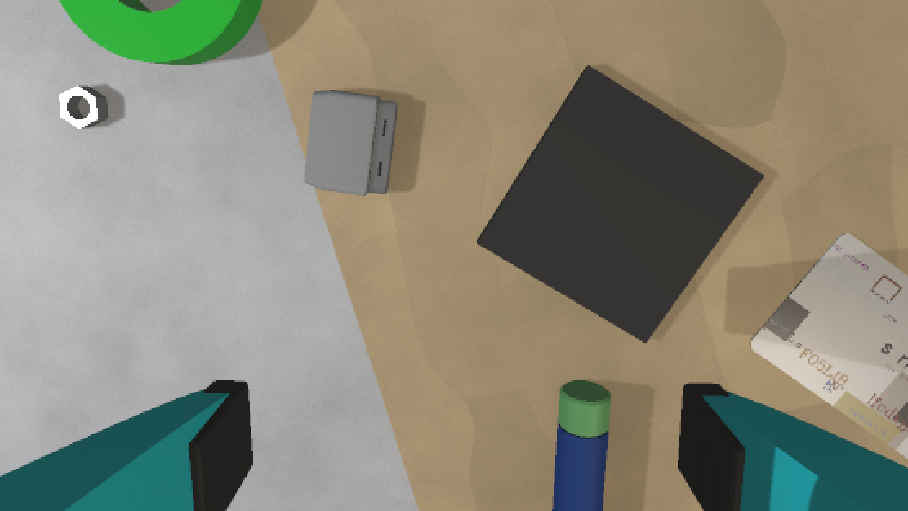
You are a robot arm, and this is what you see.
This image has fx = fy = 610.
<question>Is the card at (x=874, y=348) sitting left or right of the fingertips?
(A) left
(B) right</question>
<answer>(B)</answer>
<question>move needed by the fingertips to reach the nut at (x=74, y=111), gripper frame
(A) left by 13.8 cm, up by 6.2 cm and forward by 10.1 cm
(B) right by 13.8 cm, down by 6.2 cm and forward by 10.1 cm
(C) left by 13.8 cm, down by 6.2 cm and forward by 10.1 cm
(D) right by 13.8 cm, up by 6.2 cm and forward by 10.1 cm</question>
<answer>(A)</answer>
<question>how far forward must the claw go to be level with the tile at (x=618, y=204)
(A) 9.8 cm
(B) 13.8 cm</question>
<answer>(A)</answer>
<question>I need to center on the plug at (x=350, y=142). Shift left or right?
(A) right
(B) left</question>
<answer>(B)</answer>
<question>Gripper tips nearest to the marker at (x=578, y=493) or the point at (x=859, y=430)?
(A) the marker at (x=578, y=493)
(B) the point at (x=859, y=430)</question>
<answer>(A)</answer>
